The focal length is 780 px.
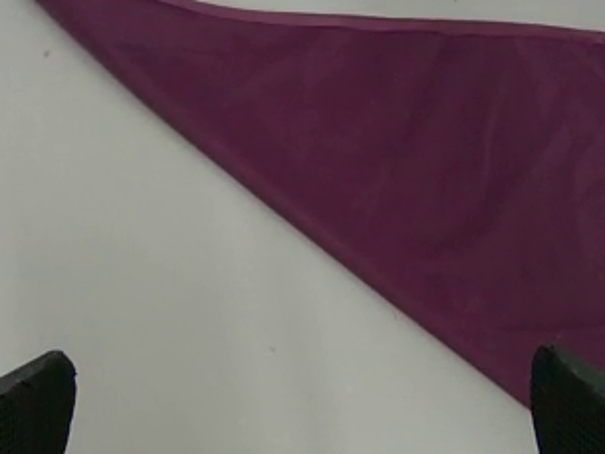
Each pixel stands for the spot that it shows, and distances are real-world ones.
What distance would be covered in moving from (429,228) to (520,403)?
0.423 feet

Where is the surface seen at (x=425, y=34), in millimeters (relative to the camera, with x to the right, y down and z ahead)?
(93, -146, 597)

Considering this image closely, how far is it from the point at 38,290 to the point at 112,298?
4.0cm

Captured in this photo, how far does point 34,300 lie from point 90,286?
1.22 inches

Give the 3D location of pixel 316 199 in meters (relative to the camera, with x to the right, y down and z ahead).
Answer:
(0.009, -0.018, 0.507)

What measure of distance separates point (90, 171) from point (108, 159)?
0.014m

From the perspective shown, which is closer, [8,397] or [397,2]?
[8,397]

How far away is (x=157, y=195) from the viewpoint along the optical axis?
474 mm

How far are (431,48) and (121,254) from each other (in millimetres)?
290

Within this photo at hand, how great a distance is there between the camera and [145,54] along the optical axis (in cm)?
51.0

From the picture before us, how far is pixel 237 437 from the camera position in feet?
1.411

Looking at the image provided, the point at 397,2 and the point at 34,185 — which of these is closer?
the point at 34,185

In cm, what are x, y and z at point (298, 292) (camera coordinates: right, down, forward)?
(-0.2, 4.1, 47.8)

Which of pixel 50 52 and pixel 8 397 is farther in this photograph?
pixel 50 52

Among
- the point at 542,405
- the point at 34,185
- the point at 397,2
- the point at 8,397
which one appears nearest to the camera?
the point at 8,397

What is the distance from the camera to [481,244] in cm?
53.5

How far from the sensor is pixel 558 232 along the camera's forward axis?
561mm

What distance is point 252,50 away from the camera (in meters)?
0.540

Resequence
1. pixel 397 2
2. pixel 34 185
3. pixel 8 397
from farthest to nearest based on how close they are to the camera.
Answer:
pixel 397 2 > pixel 34 185 > pixel 8 397

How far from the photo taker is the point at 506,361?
505mm

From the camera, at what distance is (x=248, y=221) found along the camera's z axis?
48.8cm

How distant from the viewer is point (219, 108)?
513 millimetres

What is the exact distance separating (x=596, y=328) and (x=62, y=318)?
356 mm
